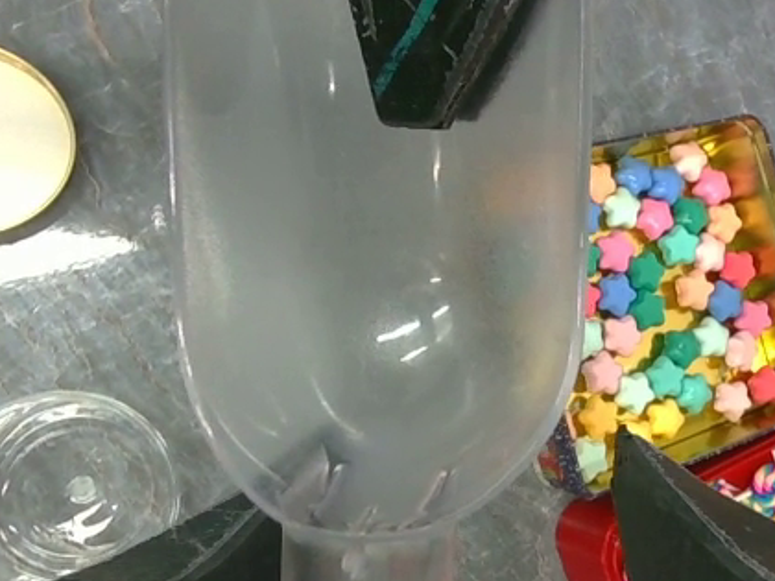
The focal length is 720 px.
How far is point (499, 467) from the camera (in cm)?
10.6
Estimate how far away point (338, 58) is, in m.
0.11
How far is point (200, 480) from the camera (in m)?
0.34
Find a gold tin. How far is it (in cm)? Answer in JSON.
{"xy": [737, 146], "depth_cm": 41.1}
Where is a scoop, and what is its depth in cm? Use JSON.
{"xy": [381, 279], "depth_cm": 11.9}
